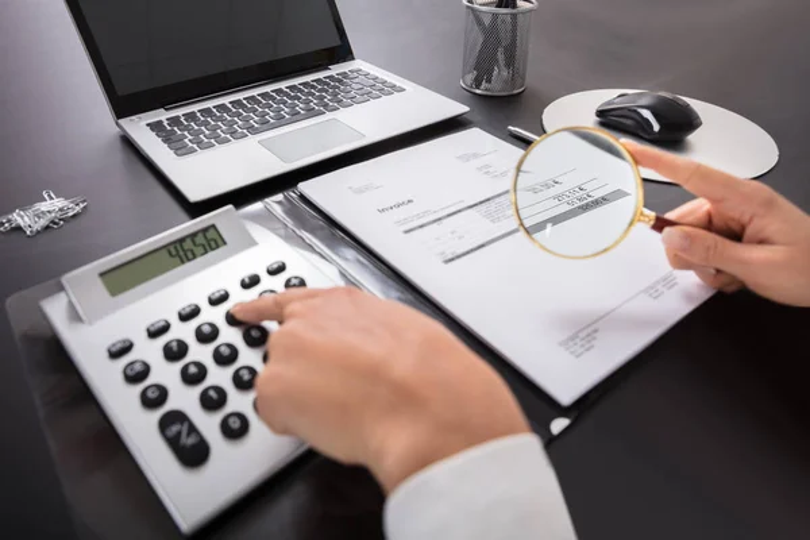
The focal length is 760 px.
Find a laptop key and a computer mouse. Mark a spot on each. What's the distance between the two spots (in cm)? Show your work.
Laptop key: at (285, 122), depth ≈ 65.4 cm
Computer mouse: at (651, 115), depth ≈ 65.7 cm
Offset across the image ≈ 31.4 cm
Depth offset = 65.7 − 65.4 = 0.3 cm
Total distance = √(offset across the image² + depth offset²) = √(31.4² + 0.3²) = 31.4 cm
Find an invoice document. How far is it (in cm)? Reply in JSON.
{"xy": [505, 267], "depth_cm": 52.1}
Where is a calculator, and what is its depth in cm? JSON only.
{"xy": [182, 355], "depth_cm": 44.2}
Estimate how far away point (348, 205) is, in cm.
57.0
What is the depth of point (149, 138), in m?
0.621
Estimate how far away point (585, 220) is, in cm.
55.2
